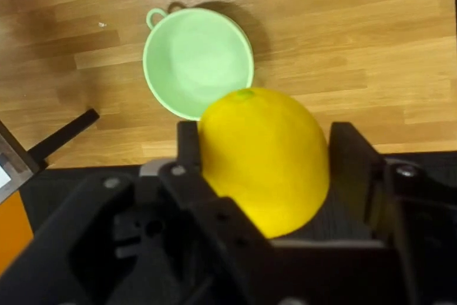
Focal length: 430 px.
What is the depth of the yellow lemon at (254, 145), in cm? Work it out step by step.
Actual span ≈ 5.5 cm
Edge pixels: (209, 106), (321, 203)
Span in pixels = √((321 − 209)² + (203 − 106)²) = 148 px
Depth = focal length × actual span ÷ span in pixels = 430 × 5.5 ÷ 148 = 16.0 cm
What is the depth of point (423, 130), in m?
0.562
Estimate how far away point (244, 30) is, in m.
0.600
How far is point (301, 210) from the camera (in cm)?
15.6
